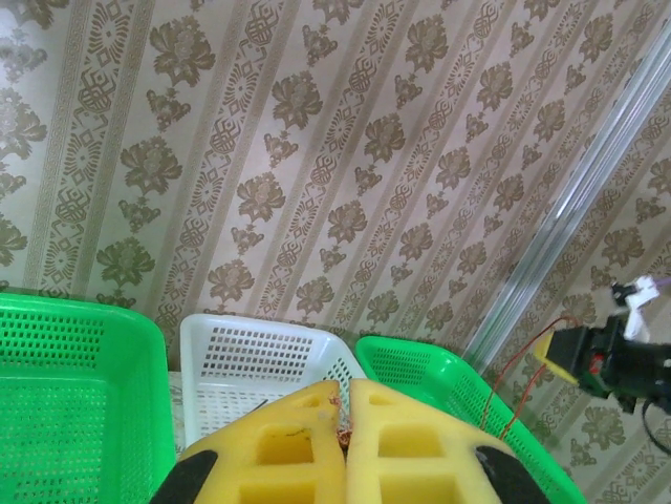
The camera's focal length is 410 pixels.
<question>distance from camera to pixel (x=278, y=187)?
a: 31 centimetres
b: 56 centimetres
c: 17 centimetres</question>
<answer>b</answer>
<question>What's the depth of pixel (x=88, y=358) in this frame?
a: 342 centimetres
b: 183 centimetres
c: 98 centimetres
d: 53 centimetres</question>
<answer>d</answer>
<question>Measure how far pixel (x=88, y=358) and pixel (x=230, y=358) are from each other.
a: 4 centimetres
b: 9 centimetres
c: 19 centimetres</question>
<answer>c</answer>
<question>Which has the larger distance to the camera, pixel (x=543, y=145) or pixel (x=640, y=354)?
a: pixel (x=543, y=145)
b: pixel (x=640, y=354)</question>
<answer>a</answer>
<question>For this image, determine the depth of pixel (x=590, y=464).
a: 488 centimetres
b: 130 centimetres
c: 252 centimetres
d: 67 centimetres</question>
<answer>d</answer>
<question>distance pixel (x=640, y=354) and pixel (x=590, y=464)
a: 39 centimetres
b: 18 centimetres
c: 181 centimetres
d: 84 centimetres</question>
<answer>a</answer>
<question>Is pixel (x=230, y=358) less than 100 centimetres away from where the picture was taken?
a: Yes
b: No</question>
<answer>a</answer>
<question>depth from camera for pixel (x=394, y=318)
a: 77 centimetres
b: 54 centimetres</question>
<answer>a</answer>
